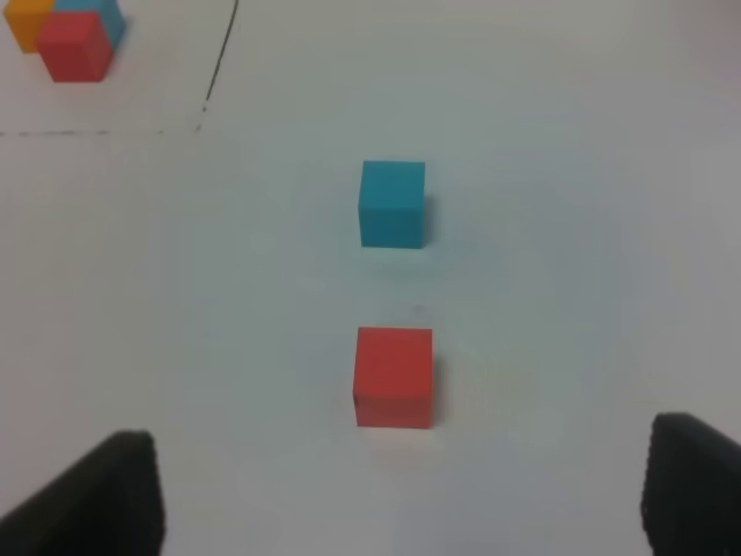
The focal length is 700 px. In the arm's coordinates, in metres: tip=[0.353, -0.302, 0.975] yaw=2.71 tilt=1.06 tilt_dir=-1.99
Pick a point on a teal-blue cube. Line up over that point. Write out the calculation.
Teal-blue cube: at (393, 205)
Spot straight below the gripper: below the picture
Gap right in the picture ≈ 0.007 m
Gap up in the picture ≈ 0.253 m
Picture right, in the arm's axes = (cos(yaw), sin(yaw)) = (cos(2.71), sin(2.71)) = (-0.908, 0.418)
Picture up, in the arm's axes = (-sin(yaw), cos(yaw)) = (-0.418, -0.908)
Move = gap right × picture right + gap up × picture up = 0.007 × (-0.908, 0.418) + 0.253 × (-0.418, -0.908) = (-0.112, -0.227) m
New position = tip + move = (0.353, -0.302) + (-0.112, -0.227) = (0.241, -0.529) m
Distance to move = √((-0.112)² + (-0.227)²) = 0.253 m
Already lined up (within 0.02 m)? 0.253 ≥ 0.02, so no
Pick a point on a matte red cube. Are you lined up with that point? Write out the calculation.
Matte red cube: at (393, 377)
Spot straight below the gripper: below the picture
Gap right in the picture ≈ 0.003 m
Gap up in the picture ≈ 0.134 m
Picture right, in the arm's axes = (cos(yaw), sin(yaw)) = (cos(2.71), sin(2.71)) = (-0.908, 0.418)
Picture up, in the arm's axes = (-sin(yaw), cos(yaw)) = (-0.418, -0.908)
Move = gap right × picture right + gap up × picture up = 0.003 × (-0.908, 0.418) + 0.134 × (-0.418, -0.908) = (-0.059, -0.120) m
New position = tip + move = (0.353, -0.302) + (-0.059, -0.120) = (0.294, -0.422) m
Distance to move = √((-0.059)² + (-0.120)²) = 0.134 m
Lined up (within 0.02 m)? 0.134 ≥ 0.02, so no
